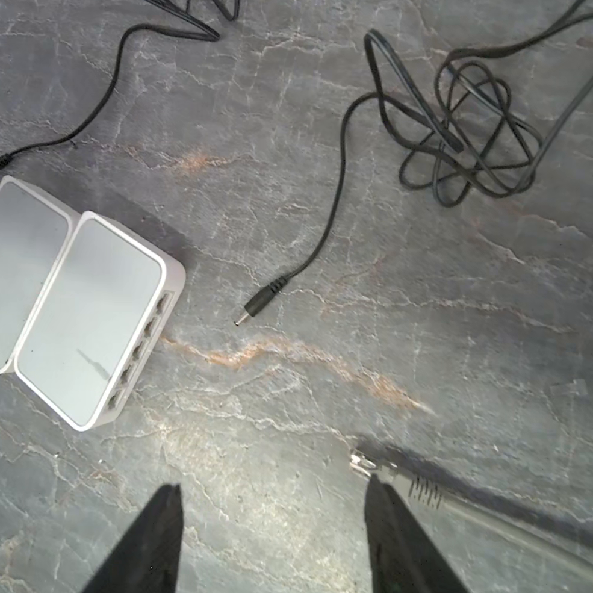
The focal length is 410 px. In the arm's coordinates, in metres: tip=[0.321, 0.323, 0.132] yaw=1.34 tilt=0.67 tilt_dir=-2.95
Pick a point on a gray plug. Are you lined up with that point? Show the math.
Gray plug: at (361, 462)
Where the gripper would land if it went straight down: (341, 411)
Offset right in the image ~ 0.010 m
Offset up in the image ~ -0.021 m
Image right, in the arm's axes = (cos(yaw), sin(yaw)) = (cos(1.34), sin(1.34)) = (0.229, 0.973)
Image up, in the arm's axes = (-sin(yaw), cos(yaw)) = (-0.973, 0.229)
Move = offset right * image right + offset up * image up = 0.010 * (0.229, 0.973) + (-0.021) * (-0.973, 0.229) = (0.023, 0.005) m
New position = tip + move = (0.321, 0.323) + (0.023, 0.005) = (0.344, 0.328) m
Distance to move = sqrt(0.023**2 + 0.005**2) = 0.024 m
Lined up (within 0.02 m)? 0.024 >= 0.02, so no
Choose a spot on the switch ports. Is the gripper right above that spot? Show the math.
Switch ports: at (142, 335)
Where the gripper would land if it went straight down: (341, 411)
Offset right in the image ~ -0.111 m
Offset up in the image ~ 0.037 m
Image right, in the arm's axes = (cos(yaw), sin(yaw)) = (cos(1.34), sin(1.34)) = (0.229, 0.973)
Image up, in the arm's axes = (-sin(yaw), cos(yaw)) = (-0.973, 0.229)
Move = offset right * image right + offset up * image up = -0.111 * (0.229, 0.973) + 0.037 * (-0.973, 0.229) = (-0.061, -0.100) m
New position = tip + move = (0.321, 0.323) + (-0.061, -0.100) = (0.260, 0.223) m
Distance to move = sqrt((-0.061)**2 + (-0.100)**2) = 0.117 m
Lined up (within 0.02 m)? 0.117 >= 0.02, so no
